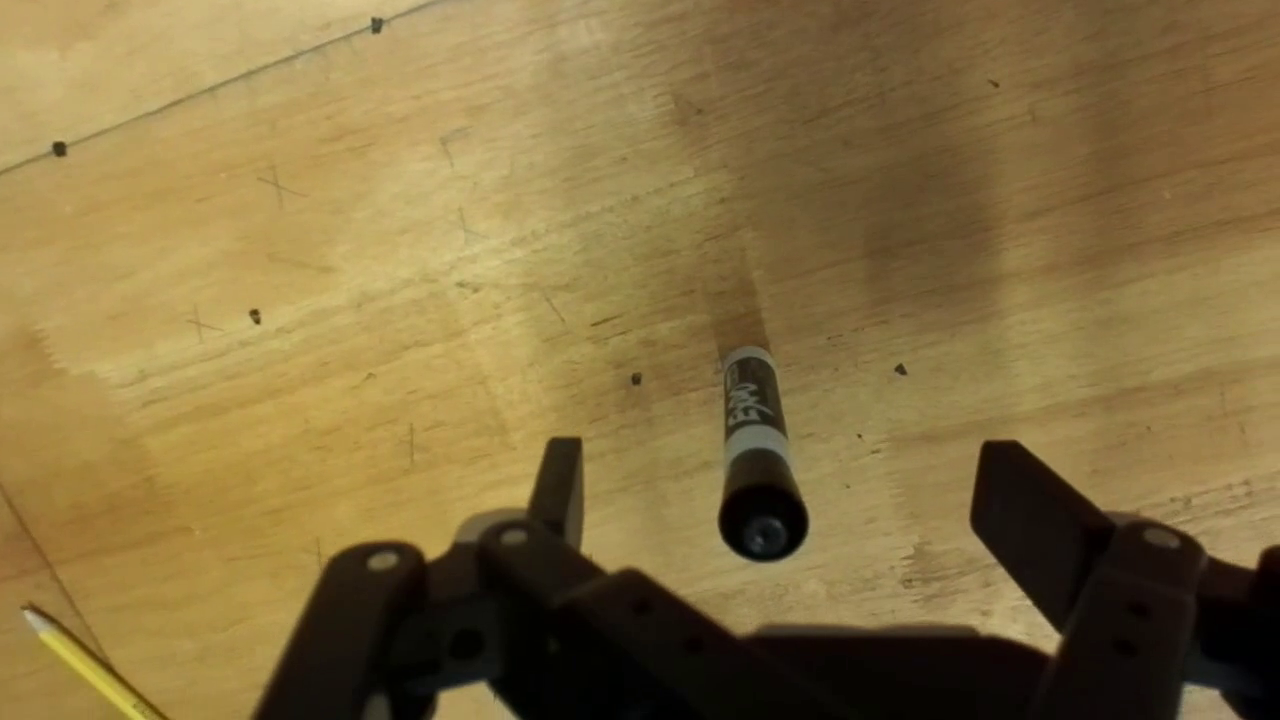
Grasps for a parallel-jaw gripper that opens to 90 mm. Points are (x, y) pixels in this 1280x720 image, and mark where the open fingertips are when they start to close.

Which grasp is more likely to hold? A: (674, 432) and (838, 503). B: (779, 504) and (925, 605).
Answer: A

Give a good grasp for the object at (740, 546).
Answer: [[674, 475], [840, 458]]

